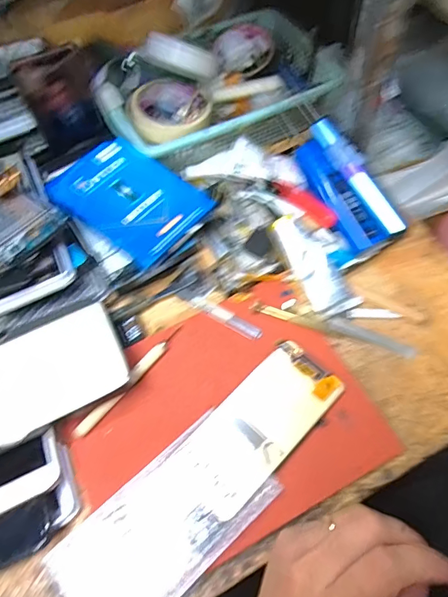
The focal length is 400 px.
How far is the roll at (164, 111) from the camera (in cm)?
48.6
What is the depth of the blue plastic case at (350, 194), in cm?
44.0
